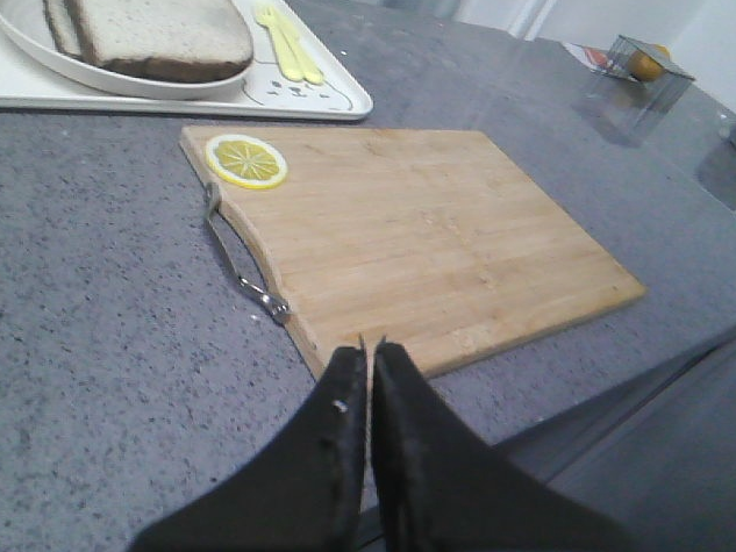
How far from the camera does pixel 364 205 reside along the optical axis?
42.1 cm

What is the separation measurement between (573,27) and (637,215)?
65.4cm

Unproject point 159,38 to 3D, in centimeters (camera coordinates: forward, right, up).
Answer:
(42.1, -15.5, 17.7)

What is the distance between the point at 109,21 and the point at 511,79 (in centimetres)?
59.7

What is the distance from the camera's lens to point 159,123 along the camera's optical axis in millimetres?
423

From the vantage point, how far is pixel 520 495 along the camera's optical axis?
0.068 meters

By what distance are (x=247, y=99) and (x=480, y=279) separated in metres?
0.258

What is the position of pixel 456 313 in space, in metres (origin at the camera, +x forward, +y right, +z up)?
(0.375, 0.058, -0.024)

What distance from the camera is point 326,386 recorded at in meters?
0.102

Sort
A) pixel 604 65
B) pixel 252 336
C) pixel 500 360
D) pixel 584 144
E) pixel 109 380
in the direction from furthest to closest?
pixel 604 65
pixel 584 144
pixel 500 360
pixel 252 336
pixel 109 380

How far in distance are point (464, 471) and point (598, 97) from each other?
39.41 inches

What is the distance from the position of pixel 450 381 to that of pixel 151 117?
0.290 metres

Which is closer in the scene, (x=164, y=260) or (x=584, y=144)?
(x=164, y=260)

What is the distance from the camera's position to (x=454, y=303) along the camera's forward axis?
14.99 inches

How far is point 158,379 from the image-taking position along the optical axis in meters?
0.281

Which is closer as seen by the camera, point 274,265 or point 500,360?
point 274,265

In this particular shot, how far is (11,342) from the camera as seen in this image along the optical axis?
266 mm

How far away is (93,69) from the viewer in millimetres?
382

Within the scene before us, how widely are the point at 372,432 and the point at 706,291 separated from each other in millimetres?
576

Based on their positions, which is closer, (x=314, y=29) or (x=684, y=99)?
(x=314, y=29)

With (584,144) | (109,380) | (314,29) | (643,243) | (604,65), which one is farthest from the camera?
(604,65)

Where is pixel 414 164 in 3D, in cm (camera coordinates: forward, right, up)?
(49.6, 4.1, 9.8)

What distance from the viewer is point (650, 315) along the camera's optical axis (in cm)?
50.0
